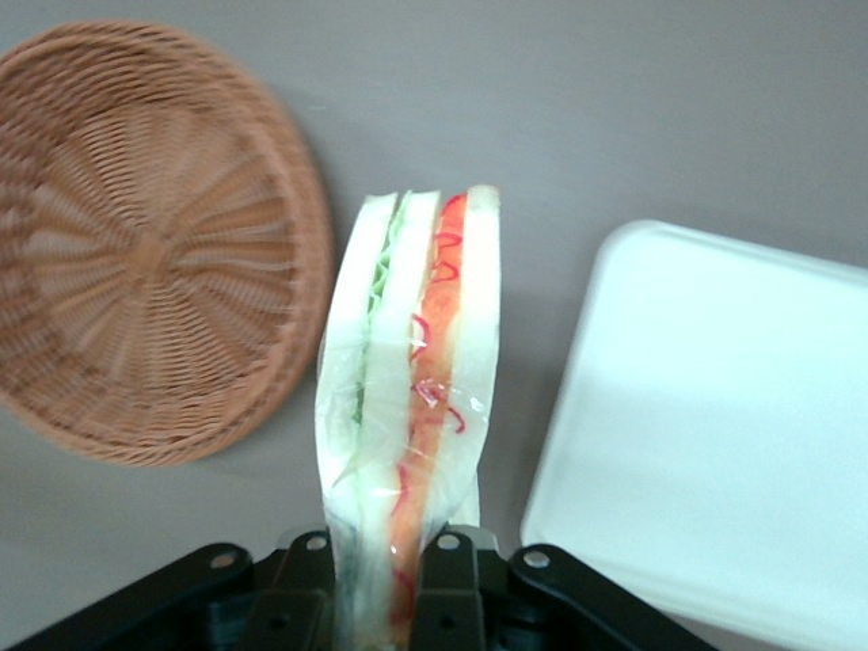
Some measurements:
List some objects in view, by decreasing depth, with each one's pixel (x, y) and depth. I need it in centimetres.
brown wicker basket: [166, 236], 38.5 cm
white plastic tray: [705, 452], 37.4 cm

